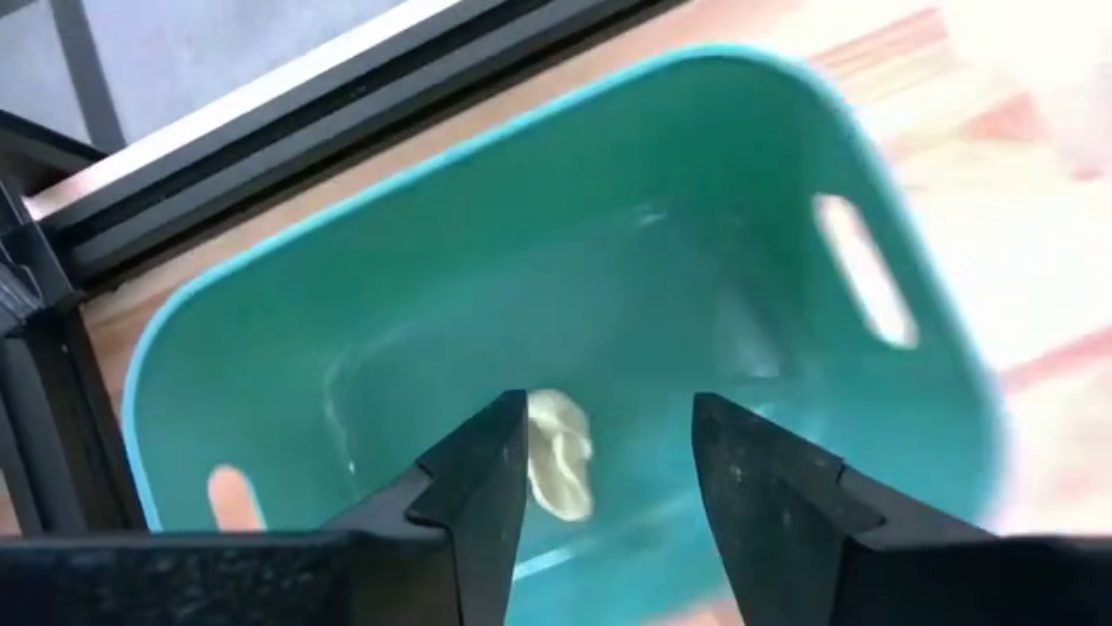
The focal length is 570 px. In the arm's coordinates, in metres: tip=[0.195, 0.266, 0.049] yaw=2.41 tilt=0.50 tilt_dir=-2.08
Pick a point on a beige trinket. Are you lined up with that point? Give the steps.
Beige trinket: at (556, 456)
Where the gripper would land: (619, 410)
Error right in the picture ≈ -0.018 m
Error up in the picture ≈ -0.012 m
Picture right, in the arm's axes = (cos(yaw), sin(yaw)) = (cos(2.41), sin(2.41)) = (-0.744, 0.668)
Picture up, in the arm's axes = (-sin(yaw), cos(yaw)) = (-0.668, -0.744)
Move = error right × picture right + error up × picture up = -0.018 × (-0.744, 0.668) + (-0.012) × (-0.668, -0.744) = (0.021, -0.003) m
New position = tip + move = (0.195, 0.266) + (0.021, -0.003) = (0.216, 0.263) m
Length of the move = √(0.021² + (-0.003)²) = 0.021 m
Lined up (within 0.02 m)? 0.021 ≥ 0.02, so no
